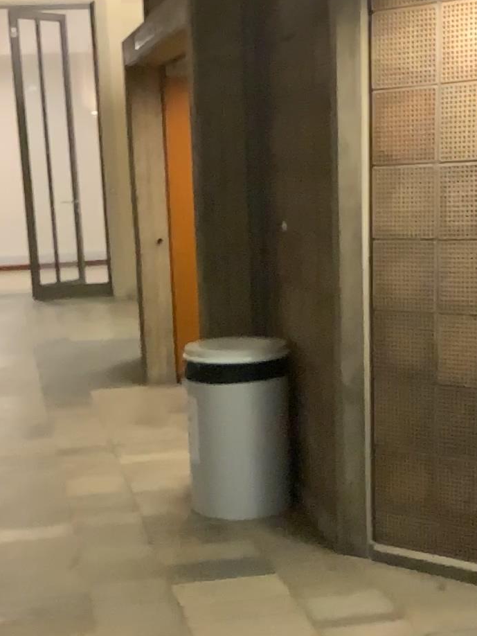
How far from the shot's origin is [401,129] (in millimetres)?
3858

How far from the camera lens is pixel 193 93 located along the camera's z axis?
5077mm

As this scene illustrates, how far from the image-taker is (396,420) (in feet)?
13.3

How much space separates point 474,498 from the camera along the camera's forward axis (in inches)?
153

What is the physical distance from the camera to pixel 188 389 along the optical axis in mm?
4681

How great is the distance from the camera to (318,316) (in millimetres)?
4501

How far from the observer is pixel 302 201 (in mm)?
4655

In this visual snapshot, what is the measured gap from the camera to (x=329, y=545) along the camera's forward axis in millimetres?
4337

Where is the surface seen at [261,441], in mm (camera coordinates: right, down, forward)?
(96, 518, 4657)

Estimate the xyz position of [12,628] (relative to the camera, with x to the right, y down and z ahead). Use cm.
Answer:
(-75, 103, 361)

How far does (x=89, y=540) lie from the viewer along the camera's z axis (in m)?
4.44
